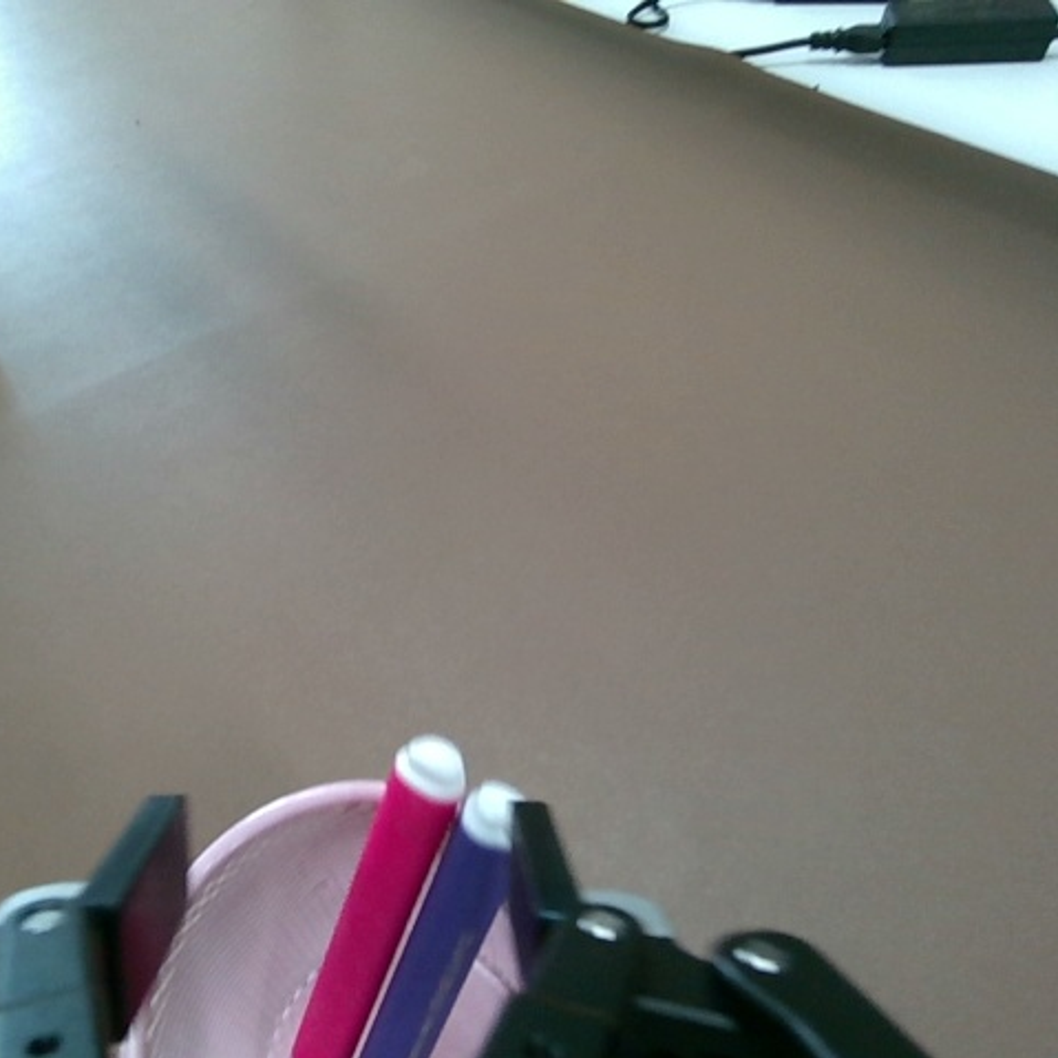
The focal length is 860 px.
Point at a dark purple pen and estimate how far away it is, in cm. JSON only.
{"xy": [440, 926], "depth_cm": 17.0}
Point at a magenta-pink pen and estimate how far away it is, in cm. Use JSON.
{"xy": [376, 906], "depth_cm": 17.4}
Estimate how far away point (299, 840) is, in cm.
20.0
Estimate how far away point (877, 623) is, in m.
0.318
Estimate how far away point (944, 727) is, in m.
0.289
